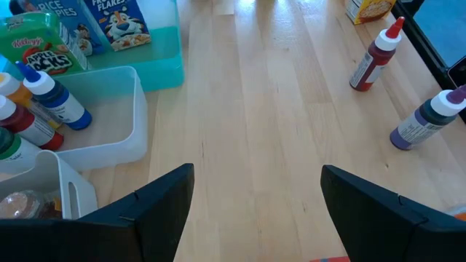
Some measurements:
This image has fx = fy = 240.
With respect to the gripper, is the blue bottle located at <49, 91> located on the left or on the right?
Left

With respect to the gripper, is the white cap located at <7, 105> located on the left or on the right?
Left

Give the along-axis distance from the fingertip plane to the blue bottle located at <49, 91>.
7.6 in

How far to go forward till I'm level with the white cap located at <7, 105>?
6.6 in

